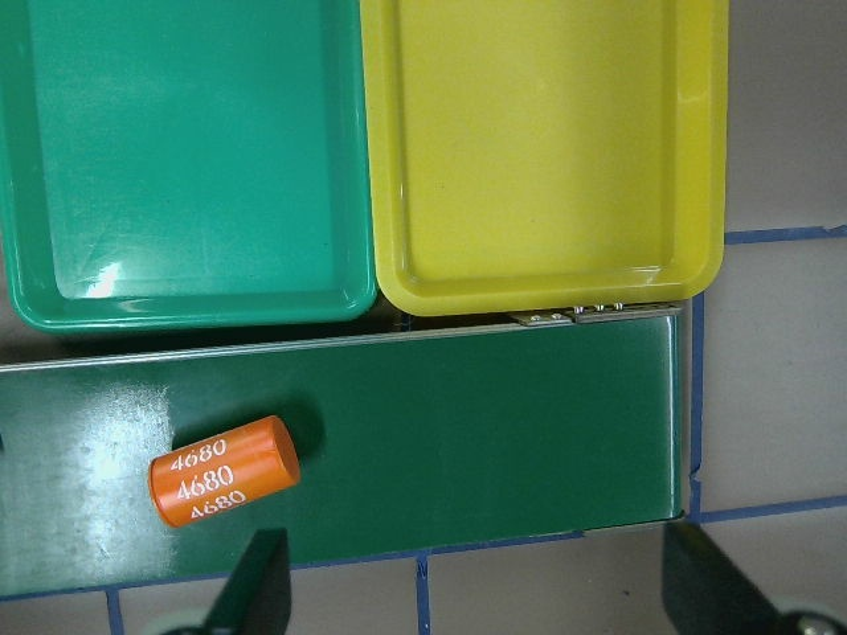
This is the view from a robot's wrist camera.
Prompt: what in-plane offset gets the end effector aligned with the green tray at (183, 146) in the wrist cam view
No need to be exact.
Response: 18 centimeters to the left, 15 centimeters up

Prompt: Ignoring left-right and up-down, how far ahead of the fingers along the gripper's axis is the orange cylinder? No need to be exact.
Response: 21 centimeters

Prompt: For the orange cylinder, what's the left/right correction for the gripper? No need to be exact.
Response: 12 centimeters to the left

